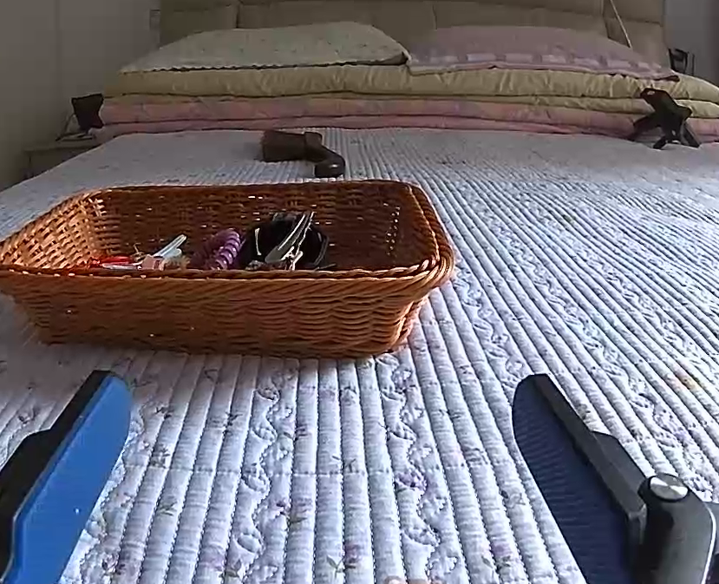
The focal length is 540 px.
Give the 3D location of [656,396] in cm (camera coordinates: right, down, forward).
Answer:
(16.7, 6.2, 26.4)

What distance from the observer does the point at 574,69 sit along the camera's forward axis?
3.862 feet

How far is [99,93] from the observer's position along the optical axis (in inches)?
71.83

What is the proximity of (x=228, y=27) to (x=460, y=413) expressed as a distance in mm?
1694

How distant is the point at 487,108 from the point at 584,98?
0.27m

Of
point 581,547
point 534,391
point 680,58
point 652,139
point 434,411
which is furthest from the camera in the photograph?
point 680,58

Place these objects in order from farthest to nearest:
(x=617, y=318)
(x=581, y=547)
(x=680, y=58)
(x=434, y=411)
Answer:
(x=680, y=58), (x=617, y=318), (x=434, y=411), (x=581, y=547)

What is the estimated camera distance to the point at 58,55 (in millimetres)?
1727

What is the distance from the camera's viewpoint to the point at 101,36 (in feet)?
5.67

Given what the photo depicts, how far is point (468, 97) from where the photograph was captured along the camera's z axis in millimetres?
1173

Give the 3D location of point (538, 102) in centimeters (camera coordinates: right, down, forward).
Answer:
(43.8, -44.4, 118.0)

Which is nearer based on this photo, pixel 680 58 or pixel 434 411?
pixel 434 411

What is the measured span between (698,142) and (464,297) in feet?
3.80

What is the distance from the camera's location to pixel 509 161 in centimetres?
83.7

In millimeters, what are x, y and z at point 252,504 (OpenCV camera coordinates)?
(-43, 89, 206)

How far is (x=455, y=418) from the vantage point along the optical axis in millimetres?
259

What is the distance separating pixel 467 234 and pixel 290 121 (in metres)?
0.78

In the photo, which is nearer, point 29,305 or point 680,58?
point 29,305

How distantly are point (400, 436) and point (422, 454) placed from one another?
1.7 cm

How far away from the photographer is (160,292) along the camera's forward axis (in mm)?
258

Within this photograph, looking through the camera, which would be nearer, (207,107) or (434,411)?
(434,411)

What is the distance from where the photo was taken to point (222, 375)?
0.954ft

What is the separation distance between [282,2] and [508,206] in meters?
1.37
